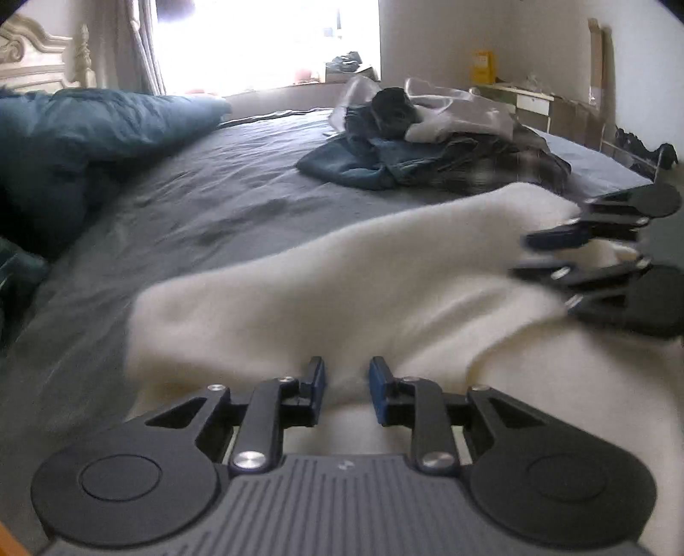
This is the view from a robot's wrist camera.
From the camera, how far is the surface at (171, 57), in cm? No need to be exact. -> 145 cm
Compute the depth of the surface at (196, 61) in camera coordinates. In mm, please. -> 1614 mm
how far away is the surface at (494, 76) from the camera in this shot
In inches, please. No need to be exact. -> 67 in
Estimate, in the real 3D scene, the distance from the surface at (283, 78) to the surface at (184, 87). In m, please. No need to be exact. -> 0.82 m
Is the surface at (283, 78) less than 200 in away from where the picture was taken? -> Yes
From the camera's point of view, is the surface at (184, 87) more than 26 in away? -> Yes
